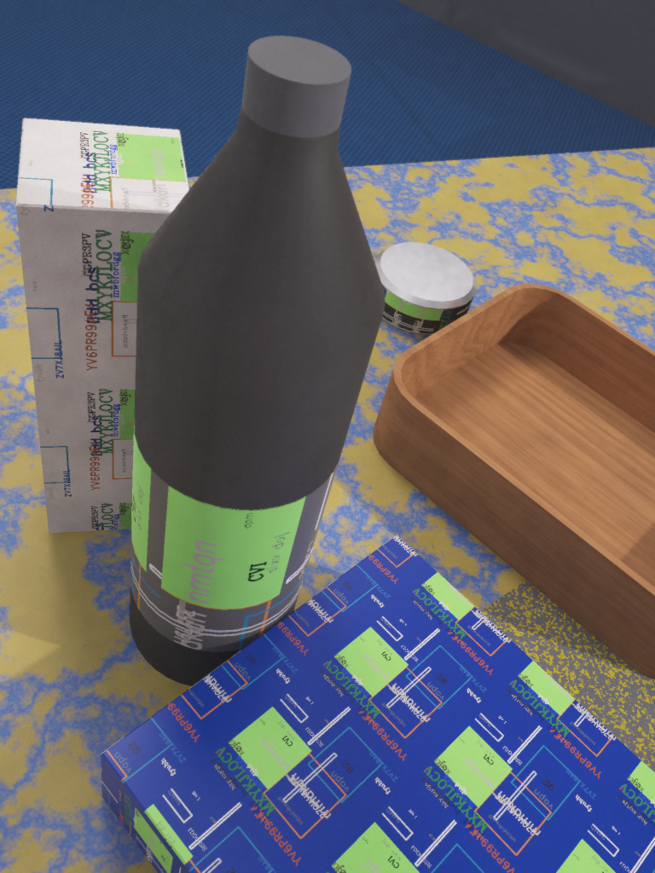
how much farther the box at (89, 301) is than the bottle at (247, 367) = 9.4 centimeters
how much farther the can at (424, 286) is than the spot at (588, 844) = 28.9 centimeters
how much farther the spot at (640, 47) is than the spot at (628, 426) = 197.9 centimeters
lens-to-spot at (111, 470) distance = 44.6 centimeters
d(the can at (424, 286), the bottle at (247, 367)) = 40.8 centimeters
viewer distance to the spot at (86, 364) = 38.6 centimeters
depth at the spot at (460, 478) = 51.7 centimeters
